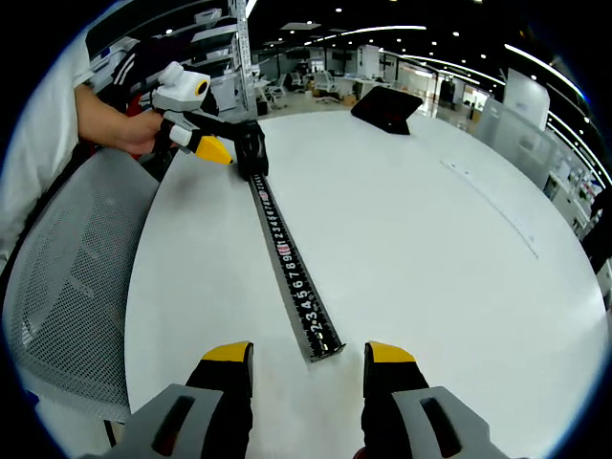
Please tell me whether point (233,264) or point (441,337) is farther from the camera. Point (233,264)
Which of these two is further from the camera: point (435,249), point (293,203)? Point (293,203)
What's the distance from my viewpoint to point (169,269)? Report lengths in cm. Round it. About 19 cm
